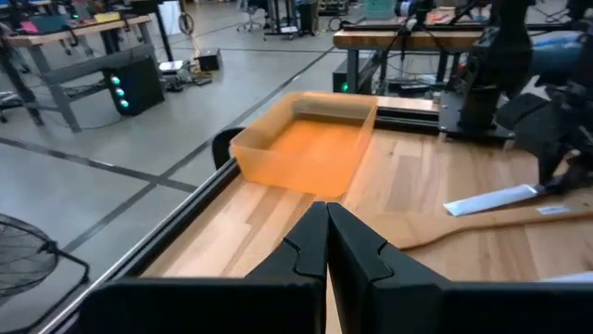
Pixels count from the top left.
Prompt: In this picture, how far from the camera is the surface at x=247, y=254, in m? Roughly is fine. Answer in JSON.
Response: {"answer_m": 0.4}

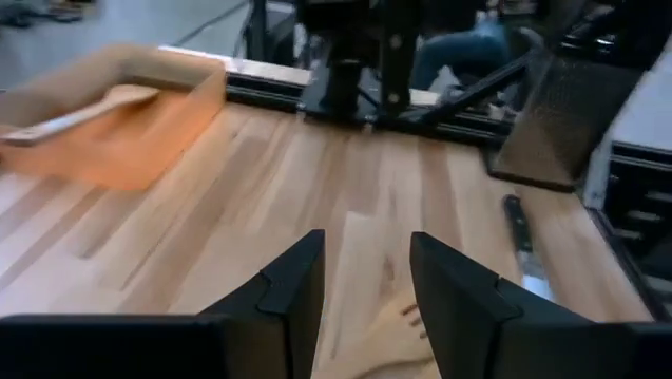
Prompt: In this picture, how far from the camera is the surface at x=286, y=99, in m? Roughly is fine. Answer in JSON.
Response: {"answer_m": 0.6}

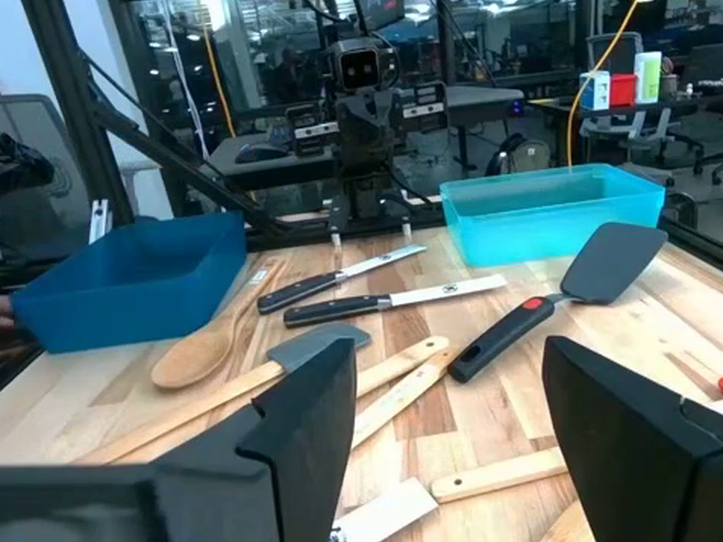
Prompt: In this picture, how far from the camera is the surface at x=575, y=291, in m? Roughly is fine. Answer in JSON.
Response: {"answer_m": 0.5}

